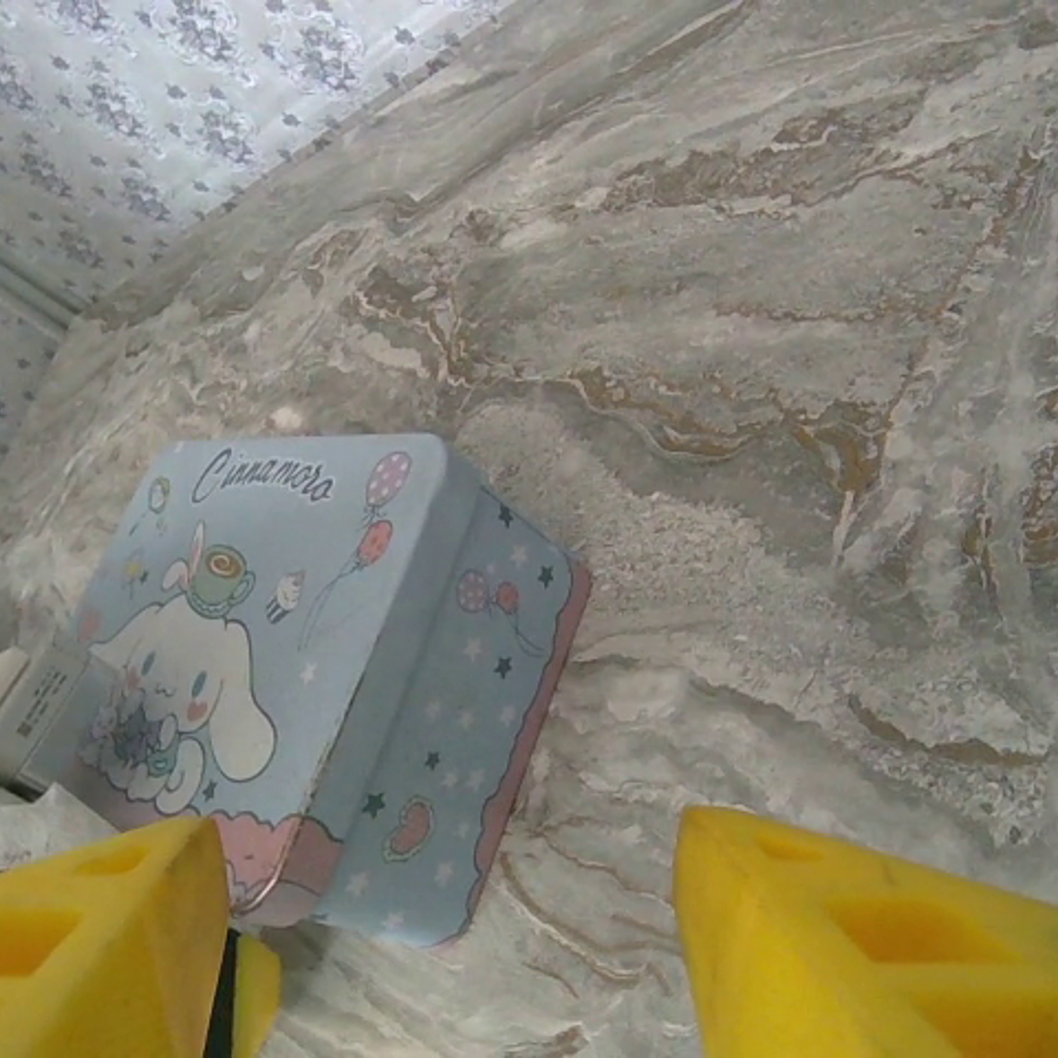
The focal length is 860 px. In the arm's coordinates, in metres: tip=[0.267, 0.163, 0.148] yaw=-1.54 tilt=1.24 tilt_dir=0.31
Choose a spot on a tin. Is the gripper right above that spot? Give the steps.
Tin: at (329, 684)
Where the gripper would land: (868, 1019)
Error right in the image ≈ -0.083 m
Error up in the image ≈ 0.074 m
Image right, in the arm's axes = (cos(yaw), sin(yaw)) = (cos(-1.54), sin(-1.54)) = (0.031, -1.000)
Image up, in the arm's axes = (-sin(yaw), cos(yaw)) = (1.000, 0.031)
Move = error right × image right + error up × image up = -0.083 × (0.031, -1.000) + 0.074 × (1.000, 0.031) = (0.071, 0.085) m
New position = tip + move = (0.267, 0.163) + (0.071, 0.085) = (0.338, 0.248) m
Length of the move = √(0.071² + 0.085²) = 0.111 m
Lined up (within 0.02 m)? 0.111 ≥ 0.02, so no
